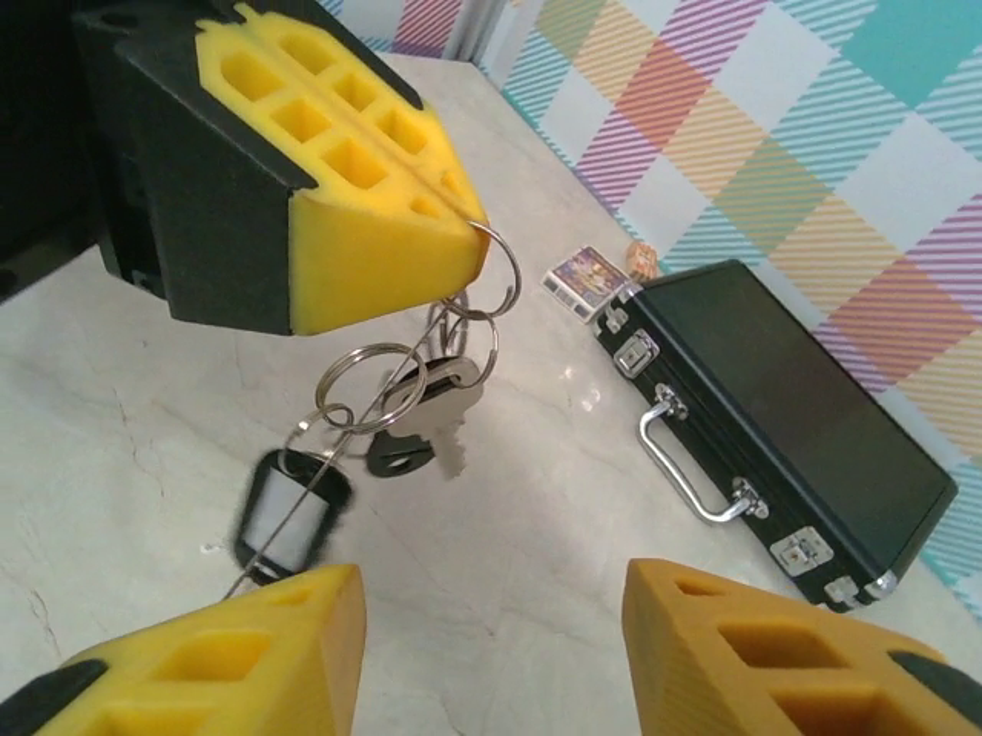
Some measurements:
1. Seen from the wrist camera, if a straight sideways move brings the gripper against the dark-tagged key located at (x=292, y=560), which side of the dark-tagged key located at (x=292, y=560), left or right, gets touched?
right
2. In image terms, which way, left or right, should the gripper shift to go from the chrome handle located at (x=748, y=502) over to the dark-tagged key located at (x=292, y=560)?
left
